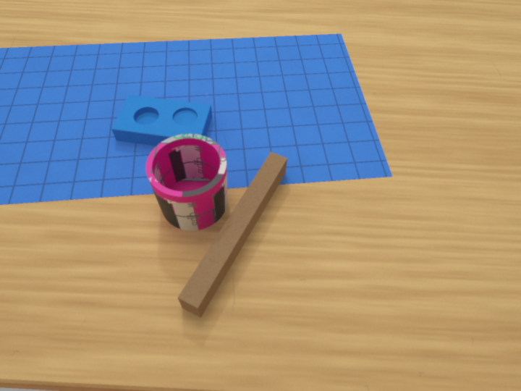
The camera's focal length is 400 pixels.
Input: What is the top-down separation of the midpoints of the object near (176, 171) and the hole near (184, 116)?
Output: approximately 3 inches
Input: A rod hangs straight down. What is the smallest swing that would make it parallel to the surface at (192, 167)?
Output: approximately 2 degrees
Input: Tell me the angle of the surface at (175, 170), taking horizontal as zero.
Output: approximately 88 degrees
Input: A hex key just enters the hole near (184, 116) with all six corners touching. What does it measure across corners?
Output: approximately 1 inch
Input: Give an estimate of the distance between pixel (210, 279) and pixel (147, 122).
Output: approximately 7 inches
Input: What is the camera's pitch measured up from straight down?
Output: approximately 34 degrees
